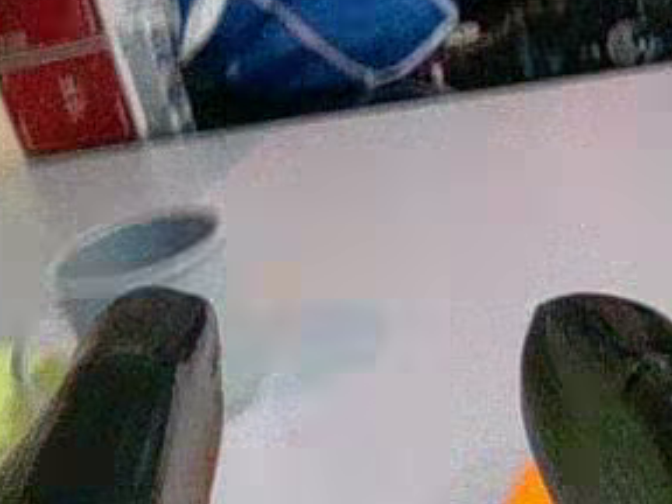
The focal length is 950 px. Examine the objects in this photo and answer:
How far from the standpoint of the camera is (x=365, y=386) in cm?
41.4

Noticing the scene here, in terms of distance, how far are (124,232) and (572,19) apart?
752mm

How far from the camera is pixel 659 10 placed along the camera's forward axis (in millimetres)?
1022

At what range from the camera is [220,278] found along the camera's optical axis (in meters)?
0.411

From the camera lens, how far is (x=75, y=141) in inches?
39.34

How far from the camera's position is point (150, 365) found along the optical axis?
7.8cm

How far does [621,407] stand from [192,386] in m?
0.036

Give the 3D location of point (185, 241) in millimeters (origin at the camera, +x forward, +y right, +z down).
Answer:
(442, -71, -5)

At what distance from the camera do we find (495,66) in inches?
39.35

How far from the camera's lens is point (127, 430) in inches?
2.75

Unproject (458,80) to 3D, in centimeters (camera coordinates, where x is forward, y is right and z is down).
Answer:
(95.5, 12.1, -17.0)

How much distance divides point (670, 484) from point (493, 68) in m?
0.959

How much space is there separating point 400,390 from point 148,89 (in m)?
0.643

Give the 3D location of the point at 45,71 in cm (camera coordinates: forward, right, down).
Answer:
(97.5, -30.1, -18.7)

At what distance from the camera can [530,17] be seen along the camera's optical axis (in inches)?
41.87

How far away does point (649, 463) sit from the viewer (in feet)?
0.238
